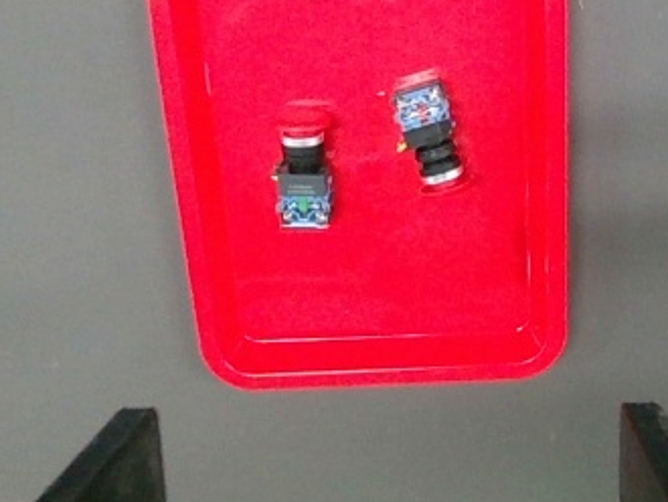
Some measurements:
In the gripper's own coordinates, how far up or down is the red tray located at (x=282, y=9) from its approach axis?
13.1 cm up
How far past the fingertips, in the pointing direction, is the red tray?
~36.8 cm
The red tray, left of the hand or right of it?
Left
